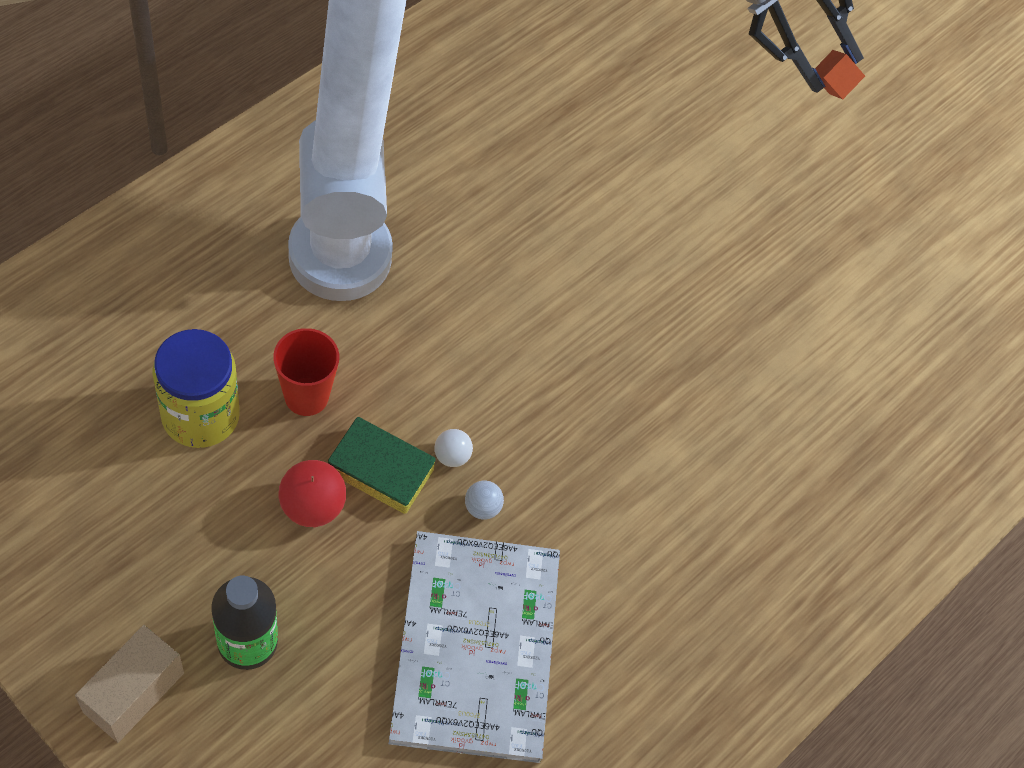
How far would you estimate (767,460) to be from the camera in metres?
1.785

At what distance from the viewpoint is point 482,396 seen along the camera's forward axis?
1.781 metres

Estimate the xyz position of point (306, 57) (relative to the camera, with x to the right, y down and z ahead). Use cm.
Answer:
(-37.3, -59.2, 279.7)

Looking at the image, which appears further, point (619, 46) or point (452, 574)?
point (619, 46)

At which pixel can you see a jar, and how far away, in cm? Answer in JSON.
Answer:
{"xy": [196, 388], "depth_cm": 160.4}

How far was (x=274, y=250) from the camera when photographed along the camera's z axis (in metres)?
1.841

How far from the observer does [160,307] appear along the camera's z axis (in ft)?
5.863

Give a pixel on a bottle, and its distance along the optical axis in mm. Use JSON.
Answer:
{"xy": [245, 622], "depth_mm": 1499}

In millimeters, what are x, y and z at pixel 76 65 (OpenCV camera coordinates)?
(-771, -564, 2730)

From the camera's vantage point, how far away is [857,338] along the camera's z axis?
6.160 feet

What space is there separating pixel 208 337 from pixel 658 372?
1.743ft

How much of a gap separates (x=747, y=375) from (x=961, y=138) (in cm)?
49.2

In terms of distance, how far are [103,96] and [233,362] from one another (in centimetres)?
124.0

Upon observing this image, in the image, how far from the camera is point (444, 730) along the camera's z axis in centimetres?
157.5

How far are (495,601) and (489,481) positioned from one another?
134 millimetres

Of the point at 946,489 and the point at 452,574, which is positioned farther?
the point at 946,489

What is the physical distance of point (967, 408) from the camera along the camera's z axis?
1.849 m

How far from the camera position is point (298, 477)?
1.638 m

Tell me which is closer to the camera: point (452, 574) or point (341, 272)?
point (452, 574)
